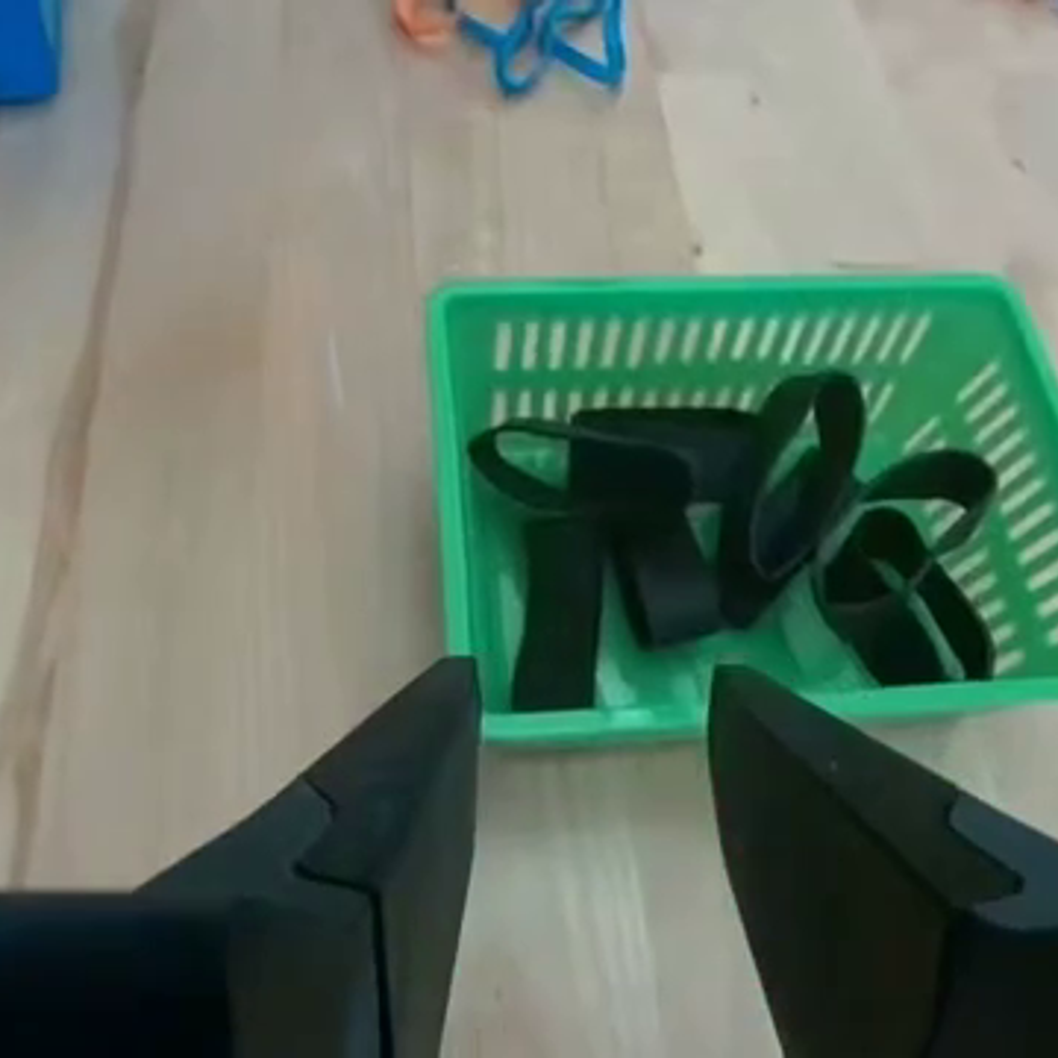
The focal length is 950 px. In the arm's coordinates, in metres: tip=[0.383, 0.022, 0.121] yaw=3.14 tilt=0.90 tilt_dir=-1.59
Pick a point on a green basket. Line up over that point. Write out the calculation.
Green basket: pixel (921, 700)
Where the gripper would land: (549, 897)
Error right in the image ~ 0.071 m
Error up in the image ~ 0.027 m
Image right, in the arm's axes = (cos(yaw), sin(yaw)) = (cos(3.14), sin(3.14)) = (-1.000, 0.002)
Image up, in the arm's axes = (-sin(yaw), cos(yaw)) = (-0.002, -1.000)
Move = error right * image right + error up * image up = 0.071 * (-1.000, 0.002) + 0.027 * (-0.002, -1.000) = (-0.071, -0.027) m
New position = tip + move = (0.383, 0.022) + (-0.071, -0.027) = (0.312, -0.005) m
Distance to move = sqrt((-0.071)**2 + (-0.027)**2) = 0.076 m
Already lined up (within 0.02 m)? 0.076 >= 0.02, so no
